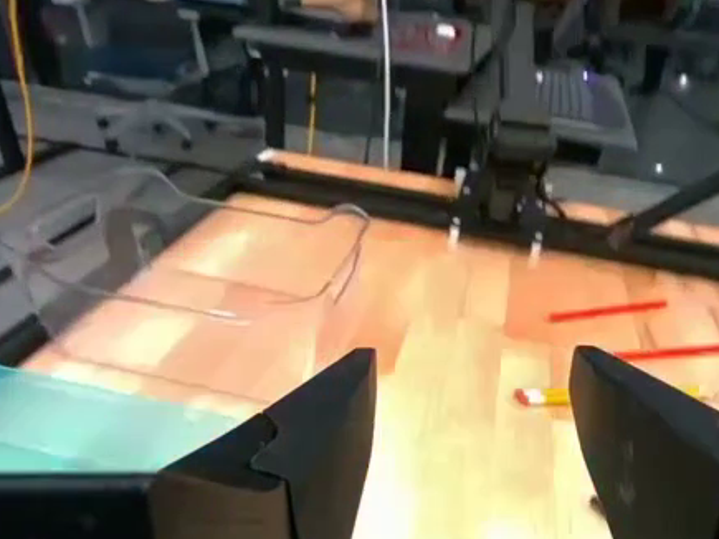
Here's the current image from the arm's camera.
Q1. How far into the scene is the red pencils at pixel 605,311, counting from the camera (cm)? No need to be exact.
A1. ~57 centimetres

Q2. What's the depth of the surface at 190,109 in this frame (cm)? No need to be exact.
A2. ~370 centimetres

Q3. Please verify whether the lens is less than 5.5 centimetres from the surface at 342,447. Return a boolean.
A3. false

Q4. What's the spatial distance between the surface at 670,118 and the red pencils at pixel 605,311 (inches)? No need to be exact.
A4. ~121 inches

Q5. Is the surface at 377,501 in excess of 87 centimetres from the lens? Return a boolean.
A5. false

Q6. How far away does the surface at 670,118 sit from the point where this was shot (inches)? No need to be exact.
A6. ~119 inches

